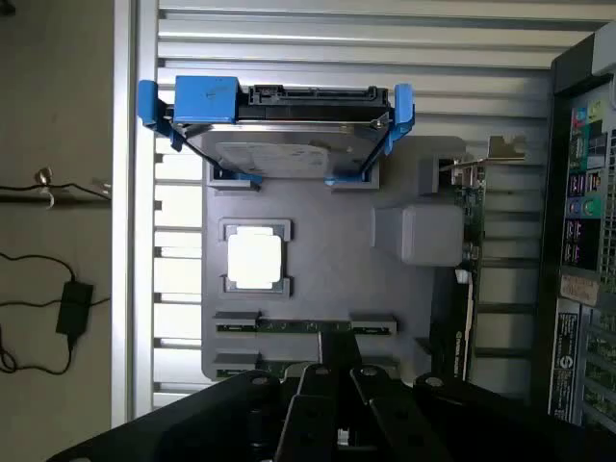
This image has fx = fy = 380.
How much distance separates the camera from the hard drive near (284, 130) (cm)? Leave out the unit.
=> 16.7
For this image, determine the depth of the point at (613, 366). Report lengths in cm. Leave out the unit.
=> 26.9
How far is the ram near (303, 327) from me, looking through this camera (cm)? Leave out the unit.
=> 31.3
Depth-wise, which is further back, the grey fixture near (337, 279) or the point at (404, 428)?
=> grey fixture near (337, 279)
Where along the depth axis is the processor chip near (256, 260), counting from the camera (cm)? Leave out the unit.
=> 30.1
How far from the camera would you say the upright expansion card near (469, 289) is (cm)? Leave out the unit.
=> 23.9
